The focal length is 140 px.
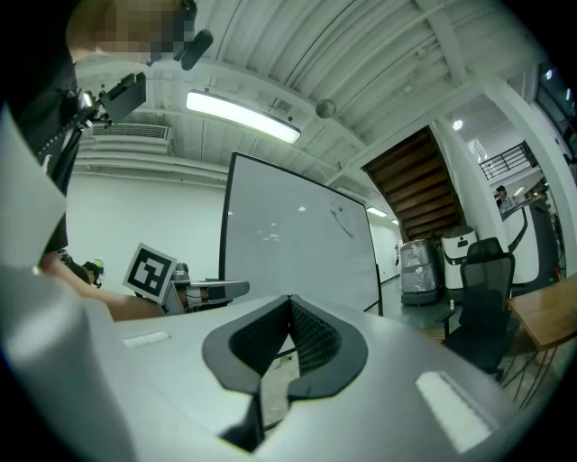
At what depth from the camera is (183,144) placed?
1506 millimetres

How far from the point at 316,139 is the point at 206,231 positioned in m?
2.091

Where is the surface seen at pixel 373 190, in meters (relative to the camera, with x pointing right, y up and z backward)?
(1.793, 0.818, -2.612)

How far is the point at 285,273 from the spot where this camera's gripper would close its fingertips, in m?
0.475

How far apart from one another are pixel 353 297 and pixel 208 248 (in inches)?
74.15

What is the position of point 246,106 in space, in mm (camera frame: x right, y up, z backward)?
(-393, 1100, -957)

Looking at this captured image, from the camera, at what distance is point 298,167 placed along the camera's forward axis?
7.555 ft

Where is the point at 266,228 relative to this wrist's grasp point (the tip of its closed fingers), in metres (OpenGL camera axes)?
(-0.093, 0.054, -0.462)

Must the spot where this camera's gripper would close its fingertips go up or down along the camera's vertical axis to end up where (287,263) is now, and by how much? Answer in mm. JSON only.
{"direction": "down", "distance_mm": 95}

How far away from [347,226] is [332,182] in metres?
1.823

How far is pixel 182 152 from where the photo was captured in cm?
164.1

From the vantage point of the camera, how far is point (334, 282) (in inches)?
28.00

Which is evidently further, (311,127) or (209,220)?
(209,220)

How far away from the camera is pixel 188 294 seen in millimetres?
151

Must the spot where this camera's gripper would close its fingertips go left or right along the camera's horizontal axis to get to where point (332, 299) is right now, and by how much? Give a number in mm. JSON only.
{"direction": "right", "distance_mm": 234}

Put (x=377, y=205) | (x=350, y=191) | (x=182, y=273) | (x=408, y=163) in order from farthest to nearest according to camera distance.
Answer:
1. (x=377, y=205)
2. (x=350, y=191)
3. (x=408, y=163)
4. (x=182, y=273)

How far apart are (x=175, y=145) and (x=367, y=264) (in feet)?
9.223

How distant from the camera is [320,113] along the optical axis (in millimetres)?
1037

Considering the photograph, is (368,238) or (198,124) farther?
(198,124)

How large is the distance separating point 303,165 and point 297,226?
6.373ft

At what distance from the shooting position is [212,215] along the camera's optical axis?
1.946m

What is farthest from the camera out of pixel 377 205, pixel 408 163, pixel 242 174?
pixel 377 205

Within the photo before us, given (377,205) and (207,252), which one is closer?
(207,252)

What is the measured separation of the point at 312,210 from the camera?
765 millimetres

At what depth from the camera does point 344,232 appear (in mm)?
899

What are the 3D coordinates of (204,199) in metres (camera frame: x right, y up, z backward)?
(-1.364, 0.461, -1.934)

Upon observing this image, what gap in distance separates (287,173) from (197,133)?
5.565 ft
